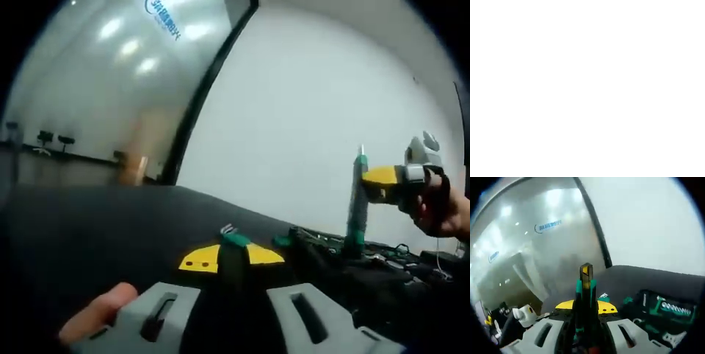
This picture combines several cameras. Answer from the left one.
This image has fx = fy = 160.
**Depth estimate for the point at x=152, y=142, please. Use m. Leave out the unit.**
0.512

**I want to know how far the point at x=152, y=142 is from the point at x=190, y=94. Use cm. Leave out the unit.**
29.0

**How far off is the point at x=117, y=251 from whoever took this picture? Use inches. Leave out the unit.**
4.4

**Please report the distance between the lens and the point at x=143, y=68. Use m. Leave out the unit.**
0.318

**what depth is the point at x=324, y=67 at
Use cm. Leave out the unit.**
60.6

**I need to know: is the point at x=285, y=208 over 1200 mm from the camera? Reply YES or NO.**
NO.

